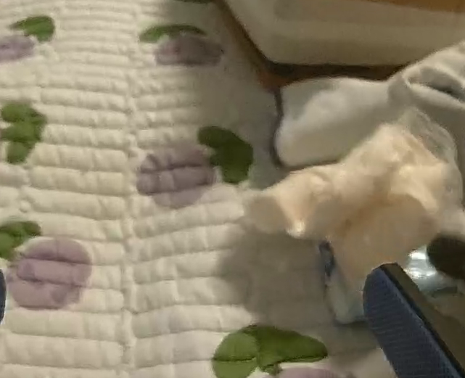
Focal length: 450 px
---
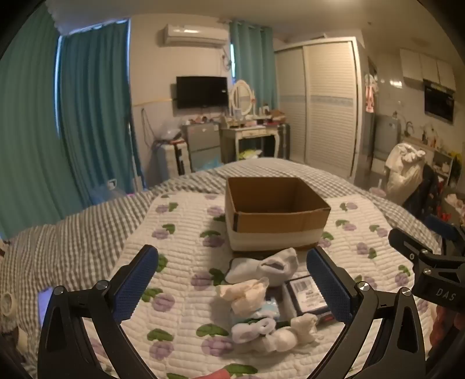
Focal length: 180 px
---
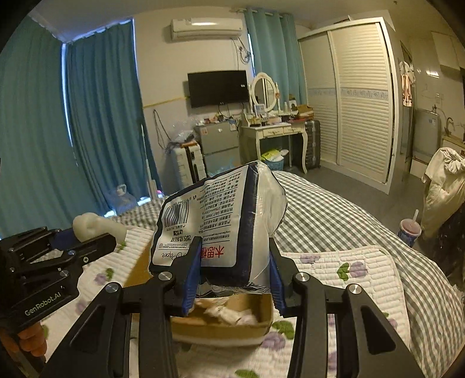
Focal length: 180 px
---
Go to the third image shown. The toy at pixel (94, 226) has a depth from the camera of thirteen centimetres.
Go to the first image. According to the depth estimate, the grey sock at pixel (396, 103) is twenty-one centimetres from the camera.
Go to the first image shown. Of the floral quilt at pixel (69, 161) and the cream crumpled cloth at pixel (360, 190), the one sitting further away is the floral quilt.
